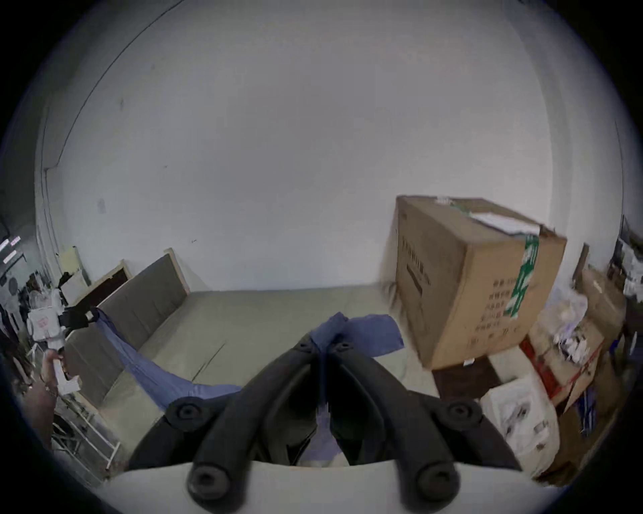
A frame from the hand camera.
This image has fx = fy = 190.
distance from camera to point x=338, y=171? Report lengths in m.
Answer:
Around 0.85 metres.
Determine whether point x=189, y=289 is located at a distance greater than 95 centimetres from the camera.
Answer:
yep
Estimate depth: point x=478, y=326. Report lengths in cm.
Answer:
44 centimetres.
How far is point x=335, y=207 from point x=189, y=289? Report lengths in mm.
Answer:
approx 1272 millimetres
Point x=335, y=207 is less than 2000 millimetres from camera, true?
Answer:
yep
